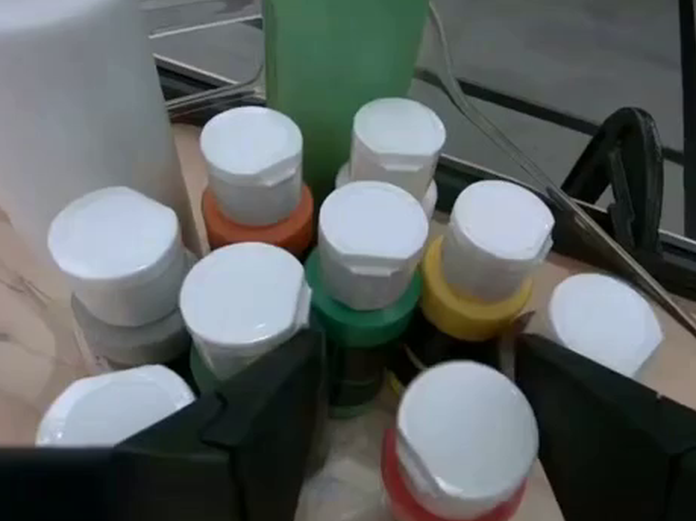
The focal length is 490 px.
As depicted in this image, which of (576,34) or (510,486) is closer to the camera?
(510,486)

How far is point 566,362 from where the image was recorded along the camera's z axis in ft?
0.278

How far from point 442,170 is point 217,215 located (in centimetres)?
14.5

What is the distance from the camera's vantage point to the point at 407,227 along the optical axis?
0.397 ft

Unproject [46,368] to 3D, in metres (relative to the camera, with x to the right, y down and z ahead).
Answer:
(-0.117, 0.042, 0.197)

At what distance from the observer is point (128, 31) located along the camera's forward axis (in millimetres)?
110

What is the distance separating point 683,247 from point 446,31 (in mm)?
1999

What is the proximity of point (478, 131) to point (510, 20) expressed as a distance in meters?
0.797

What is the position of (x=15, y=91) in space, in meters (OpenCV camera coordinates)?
(-0.065, -0.033, 0.100)

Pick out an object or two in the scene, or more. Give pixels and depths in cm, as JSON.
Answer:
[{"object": "green-bodied bottle", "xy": [363, 302], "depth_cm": 12.7}, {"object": "red-bodied bottle", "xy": [458, 449], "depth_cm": 8.5}, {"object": "tall green bottle", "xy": [341, 55], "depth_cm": 13.7}, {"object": "tall white bottle", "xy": [28, 84], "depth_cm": 10.0}]

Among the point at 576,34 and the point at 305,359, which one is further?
the point at 576,34

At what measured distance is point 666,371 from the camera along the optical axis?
22.0 cm

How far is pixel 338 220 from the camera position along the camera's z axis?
0.121 m

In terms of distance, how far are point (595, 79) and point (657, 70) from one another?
0.323 meters

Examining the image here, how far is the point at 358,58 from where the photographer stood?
0.138m

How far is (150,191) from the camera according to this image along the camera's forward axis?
137 millimetres

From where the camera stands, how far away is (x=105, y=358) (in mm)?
130

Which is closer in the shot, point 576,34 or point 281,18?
point 281,18
